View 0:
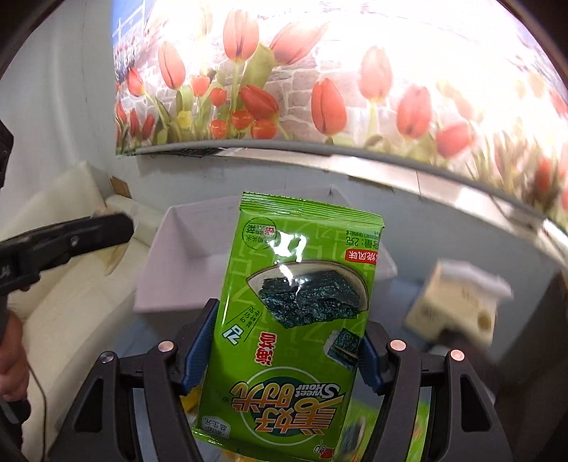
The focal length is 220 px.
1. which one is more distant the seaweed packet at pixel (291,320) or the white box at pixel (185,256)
The white box.
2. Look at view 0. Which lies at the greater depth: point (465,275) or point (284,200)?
Point (465,275).
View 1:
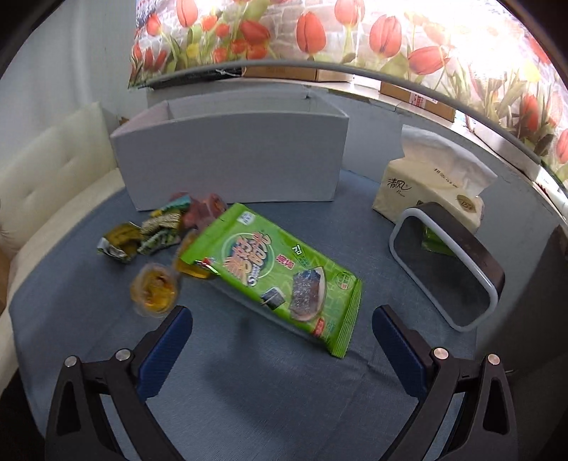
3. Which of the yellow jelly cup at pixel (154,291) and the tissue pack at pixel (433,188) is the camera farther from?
The tissue pack.
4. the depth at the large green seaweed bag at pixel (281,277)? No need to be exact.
17 cm.
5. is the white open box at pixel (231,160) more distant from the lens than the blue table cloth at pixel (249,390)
Yes.
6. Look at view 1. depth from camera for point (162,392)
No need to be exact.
12 cm.
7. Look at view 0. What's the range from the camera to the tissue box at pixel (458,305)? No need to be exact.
20 cm.
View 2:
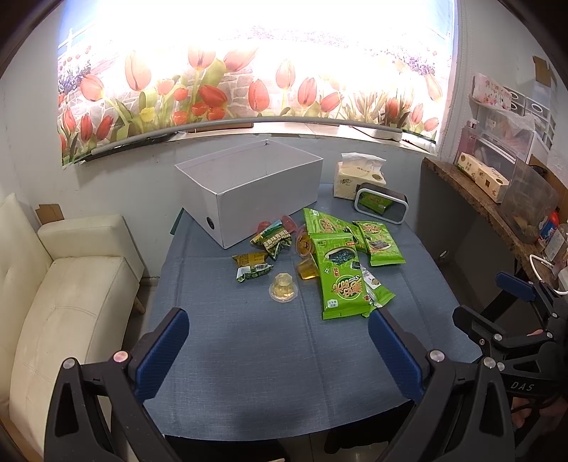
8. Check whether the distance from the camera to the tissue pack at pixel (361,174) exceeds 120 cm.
No.
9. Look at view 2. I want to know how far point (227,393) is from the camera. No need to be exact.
23 cm.
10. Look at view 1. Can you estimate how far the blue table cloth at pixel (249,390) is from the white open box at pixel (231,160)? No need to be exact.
23 cm.
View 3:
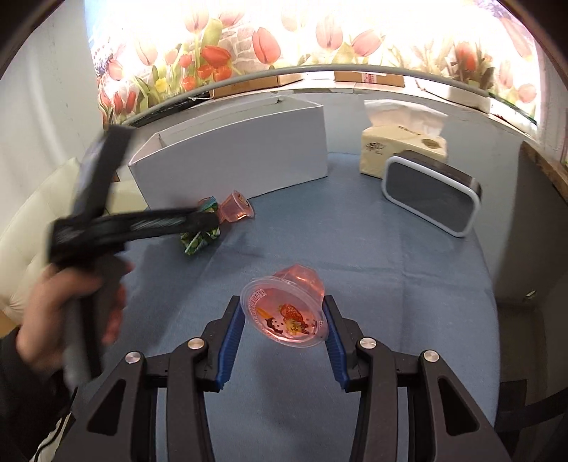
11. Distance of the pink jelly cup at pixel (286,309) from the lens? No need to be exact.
10 cm.
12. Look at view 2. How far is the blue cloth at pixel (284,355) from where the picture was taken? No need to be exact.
27 cm.
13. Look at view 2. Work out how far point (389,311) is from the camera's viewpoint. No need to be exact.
32 cm.
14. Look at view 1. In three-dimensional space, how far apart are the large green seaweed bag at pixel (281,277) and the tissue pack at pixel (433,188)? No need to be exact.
19 cm.
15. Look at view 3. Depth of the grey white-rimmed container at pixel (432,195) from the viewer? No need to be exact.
21 cm.
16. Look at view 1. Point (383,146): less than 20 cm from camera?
No.
